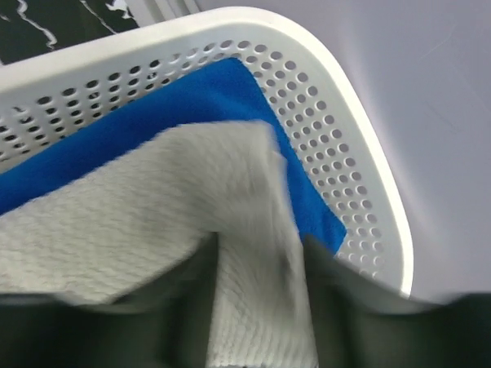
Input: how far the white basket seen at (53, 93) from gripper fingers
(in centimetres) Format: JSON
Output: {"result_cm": 12.0}
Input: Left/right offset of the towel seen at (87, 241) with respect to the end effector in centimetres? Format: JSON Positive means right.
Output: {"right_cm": -7.8}
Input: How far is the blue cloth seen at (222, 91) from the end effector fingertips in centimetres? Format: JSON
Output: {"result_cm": 10.2}
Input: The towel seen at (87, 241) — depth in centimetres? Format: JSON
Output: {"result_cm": 14.3}
